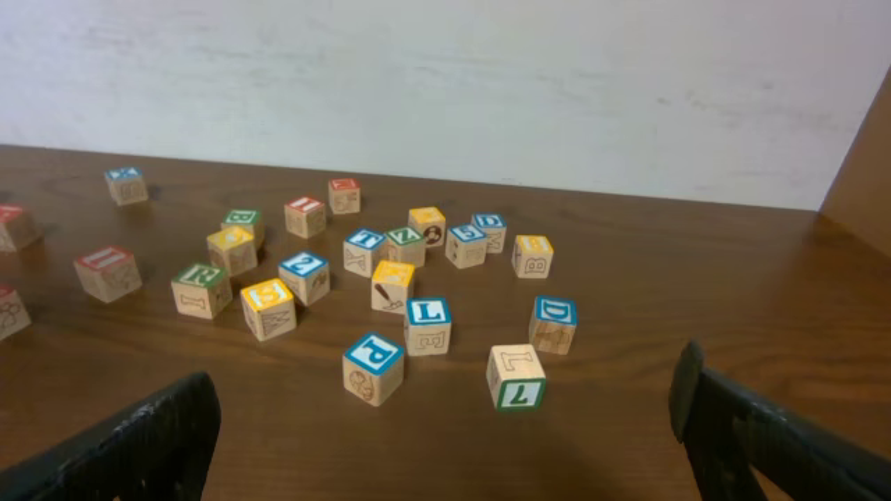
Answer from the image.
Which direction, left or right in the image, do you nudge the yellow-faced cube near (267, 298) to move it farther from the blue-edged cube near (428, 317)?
left
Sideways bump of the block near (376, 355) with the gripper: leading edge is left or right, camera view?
left
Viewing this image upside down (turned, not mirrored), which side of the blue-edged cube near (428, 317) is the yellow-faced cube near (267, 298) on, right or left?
right
